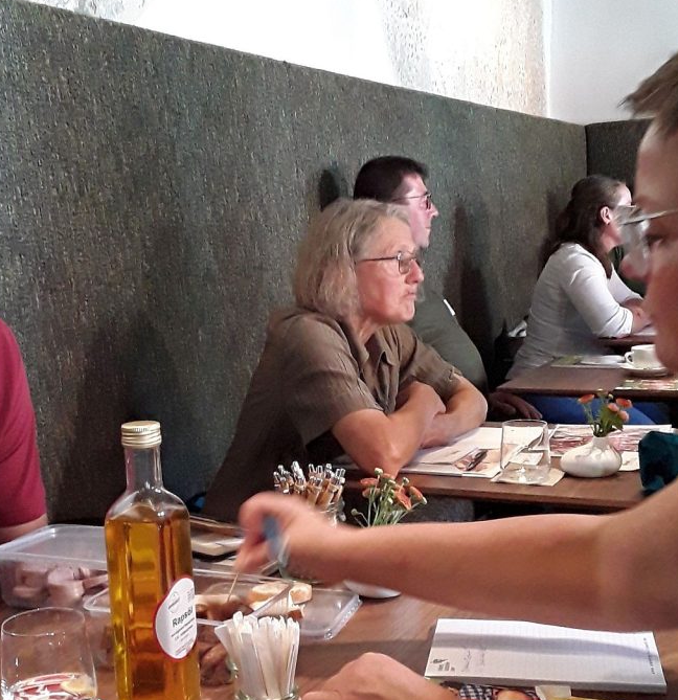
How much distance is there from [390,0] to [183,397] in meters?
2.26

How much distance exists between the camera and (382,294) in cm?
257

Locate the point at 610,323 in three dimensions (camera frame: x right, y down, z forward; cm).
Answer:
(117, -12, 437)

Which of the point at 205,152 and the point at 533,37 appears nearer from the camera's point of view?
the point at 205,152

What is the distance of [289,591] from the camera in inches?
47.2

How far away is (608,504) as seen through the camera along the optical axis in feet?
6.39

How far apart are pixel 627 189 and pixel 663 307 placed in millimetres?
4136

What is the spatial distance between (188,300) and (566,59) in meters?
4.87

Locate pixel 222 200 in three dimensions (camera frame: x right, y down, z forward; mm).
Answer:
(-328, -421, 2783)

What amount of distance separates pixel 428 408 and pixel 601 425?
42cm

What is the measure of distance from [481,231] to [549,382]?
160 cm

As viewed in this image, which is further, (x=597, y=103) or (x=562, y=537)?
(x=597, y=103)

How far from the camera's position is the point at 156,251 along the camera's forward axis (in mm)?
2514

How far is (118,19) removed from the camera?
2.51 metres

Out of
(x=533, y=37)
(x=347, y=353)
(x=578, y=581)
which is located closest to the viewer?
(x=578, y=581)

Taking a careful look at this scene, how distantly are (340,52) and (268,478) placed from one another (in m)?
1.94

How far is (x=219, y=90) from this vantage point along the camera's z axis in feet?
8.95

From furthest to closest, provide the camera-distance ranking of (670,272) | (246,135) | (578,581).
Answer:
(246,135) > (578,581) > (670,272)

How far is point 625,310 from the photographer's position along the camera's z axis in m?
4.53

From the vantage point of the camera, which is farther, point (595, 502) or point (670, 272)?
point (595, 502)

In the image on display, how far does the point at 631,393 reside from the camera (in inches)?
124

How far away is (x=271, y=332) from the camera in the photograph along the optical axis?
2.49m

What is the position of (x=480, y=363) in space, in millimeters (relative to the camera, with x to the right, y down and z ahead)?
(556, 51, 3989)
